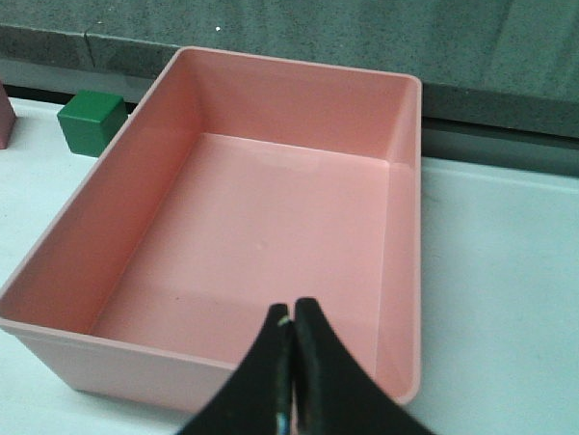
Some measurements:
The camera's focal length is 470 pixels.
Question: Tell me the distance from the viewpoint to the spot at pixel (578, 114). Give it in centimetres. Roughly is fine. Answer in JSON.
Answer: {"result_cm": 46}

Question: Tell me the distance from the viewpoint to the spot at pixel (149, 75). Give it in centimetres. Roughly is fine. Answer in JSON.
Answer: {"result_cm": 51}

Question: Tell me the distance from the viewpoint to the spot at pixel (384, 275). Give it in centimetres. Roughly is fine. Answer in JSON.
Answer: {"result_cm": 40}

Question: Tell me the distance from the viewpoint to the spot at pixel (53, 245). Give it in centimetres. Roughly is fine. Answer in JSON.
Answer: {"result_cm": 31}

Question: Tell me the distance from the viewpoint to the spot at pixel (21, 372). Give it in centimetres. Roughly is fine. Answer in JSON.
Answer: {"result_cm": 35}

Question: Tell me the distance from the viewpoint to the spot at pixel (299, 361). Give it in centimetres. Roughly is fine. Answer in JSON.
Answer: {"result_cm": 9}

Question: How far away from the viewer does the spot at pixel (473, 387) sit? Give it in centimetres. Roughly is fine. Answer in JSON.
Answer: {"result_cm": 36}

